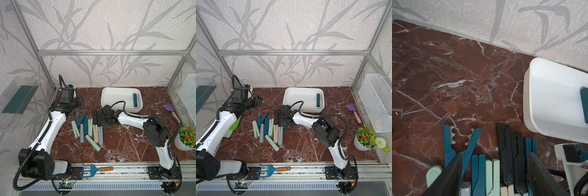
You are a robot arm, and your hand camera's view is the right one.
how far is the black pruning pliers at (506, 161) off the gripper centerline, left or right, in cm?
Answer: right: 2.9
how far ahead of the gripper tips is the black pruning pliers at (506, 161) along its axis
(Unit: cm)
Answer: 12.6
